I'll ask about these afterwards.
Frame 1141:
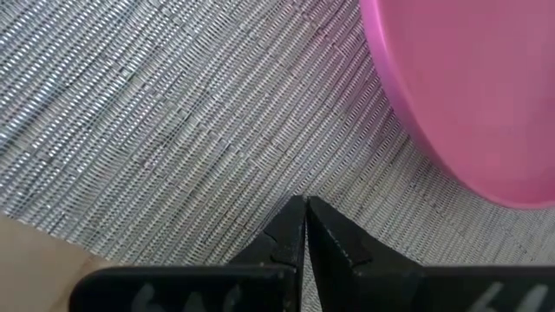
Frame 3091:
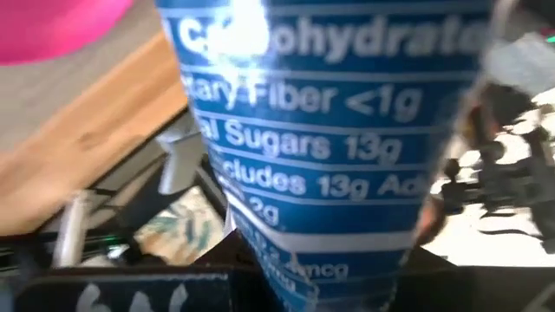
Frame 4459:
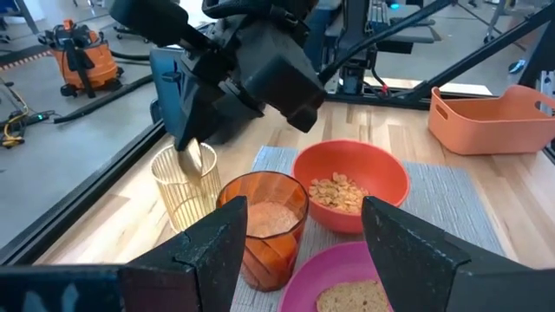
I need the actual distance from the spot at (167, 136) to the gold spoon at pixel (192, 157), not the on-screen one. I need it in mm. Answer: I get 341 mm.
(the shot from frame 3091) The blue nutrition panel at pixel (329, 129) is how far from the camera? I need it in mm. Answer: Roughly 49 mm from the viewpoint.
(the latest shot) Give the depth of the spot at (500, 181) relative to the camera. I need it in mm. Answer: 452 mm.
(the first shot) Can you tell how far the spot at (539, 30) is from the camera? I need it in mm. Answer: Its depth is about 142 mm.
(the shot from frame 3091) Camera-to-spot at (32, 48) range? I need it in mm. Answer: The depth is 223 mm.
